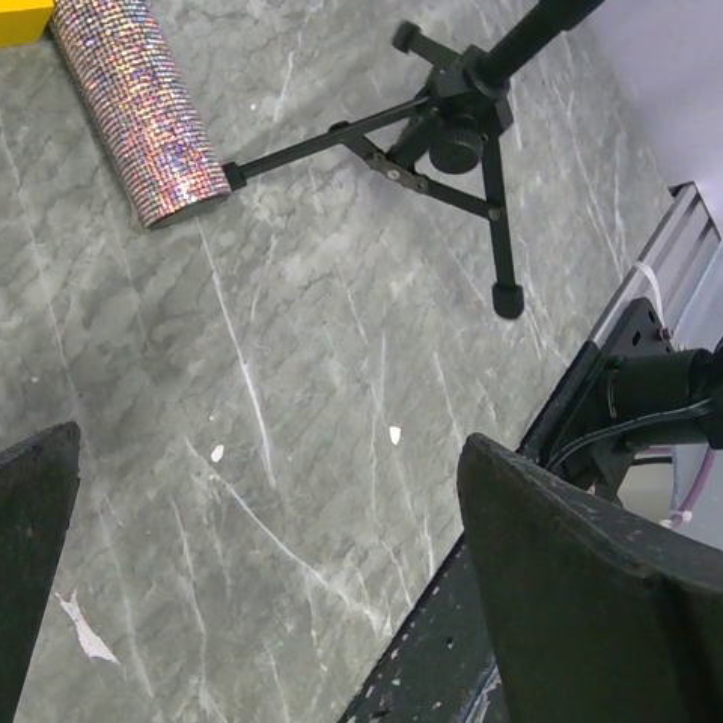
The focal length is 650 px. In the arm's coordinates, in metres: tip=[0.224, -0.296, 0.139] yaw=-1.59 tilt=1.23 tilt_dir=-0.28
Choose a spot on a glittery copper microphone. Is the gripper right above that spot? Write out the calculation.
Glittery copper microphone: pixel (106, 30)
Where the gripper would land: (85, 478)
Error right in the image ≈ -0.021 m, after correcting for the viewing angle (in raw pixels, the point is right of the landing spot)
Error up in the image ≈ 0.164 m
Image right, in the arm's axes = (cos(yaw), sin(yaw)) = (cos(-1.59), sin(-1.59)) = (-0.019, -1.000)
Image up, in the arm's axes = (-sin(yaw), cos(yaw)) = (1.000, -0.019)
Move = error right · image right + error up · image up = -0.021 · (-0.019, -1.000) + 0.164 · (1.000, -0.019) = (0.164, 0.018) m
Goal = tip + move = (0.224, -0.296) + (0.164, 0.018) = (0.388, -0.278) m
Length of the move = √(0.164² + 0.018²) = 0.165 m
Lined up (within 0.02 m)? 0.165 ≥ 0.02, so no
